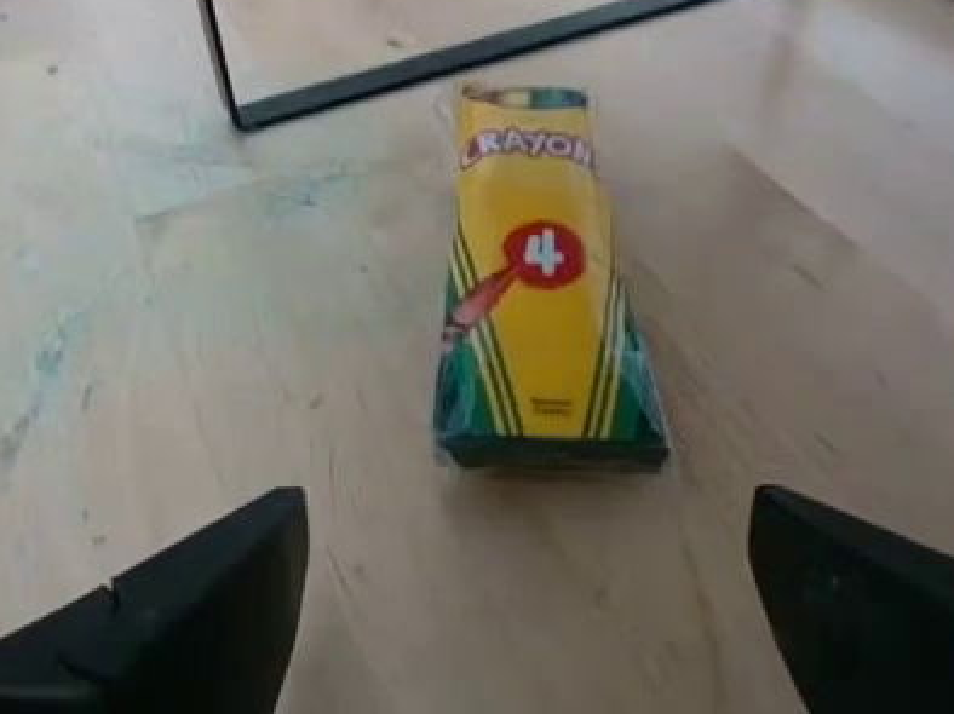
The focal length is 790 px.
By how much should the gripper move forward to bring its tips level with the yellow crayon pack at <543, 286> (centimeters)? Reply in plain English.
Depth-wise, along the approach, the yellow crayon pack at <543, 286> lies in front of the fingers by 3.6 cm.
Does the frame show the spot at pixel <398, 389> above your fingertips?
Yes.
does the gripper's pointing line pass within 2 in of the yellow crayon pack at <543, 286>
yes
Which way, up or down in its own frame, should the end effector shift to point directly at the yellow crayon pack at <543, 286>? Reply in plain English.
To aim directly at the yellow crayon pack at <543, 286>, the end effector must shift, in its own frame, up.
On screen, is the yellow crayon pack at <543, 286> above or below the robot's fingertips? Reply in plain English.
The yellow crayon pack at <543, 286> appears above the robot's fingertips in the picture.
